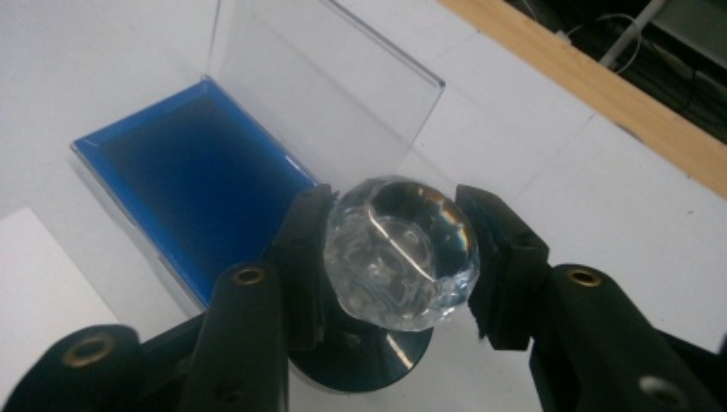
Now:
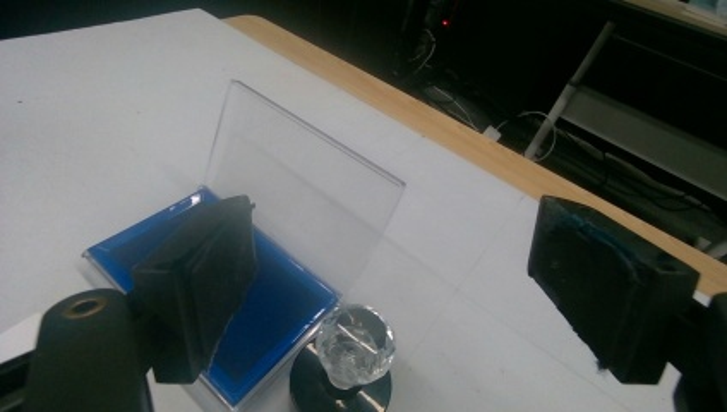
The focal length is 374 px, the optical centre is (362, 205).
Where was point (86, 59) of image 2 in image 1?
out of view
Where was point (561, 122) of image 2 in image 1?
[650, 30]
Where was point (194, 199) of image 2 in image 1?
[196, 92]
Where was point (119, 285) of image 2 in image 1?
[108, 185]
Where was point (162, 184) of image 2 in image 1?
[163, 71]
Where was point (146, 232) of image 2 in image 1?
[139, 126]
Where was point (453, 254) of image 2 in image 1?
[496, 179]
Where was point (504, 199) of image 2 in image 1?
[570, 117]
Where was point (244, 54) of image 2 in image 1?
out of view
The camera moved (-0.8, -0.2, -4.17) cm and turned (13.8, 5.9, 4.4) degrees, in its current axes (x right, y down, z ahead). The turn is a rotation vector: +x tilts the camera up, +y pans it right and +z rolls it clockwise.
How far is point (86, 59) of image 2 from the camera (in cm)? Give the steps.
Match in image 1: out of view, so can't triangulate
Estimated depth ~ 39.5 cm
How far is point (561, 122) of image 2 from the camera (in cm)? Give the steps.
Match in image 1: (650, 30)
Lens distortion: small
Corrected for the turn = (650, 30) rotated by (-13.8, -5.9, -4.4) degrees = (565, 121)
Parallax in x = 565 - 561 = 4 px, too small to triangulate
Estimated depth ~ 161.9 cm
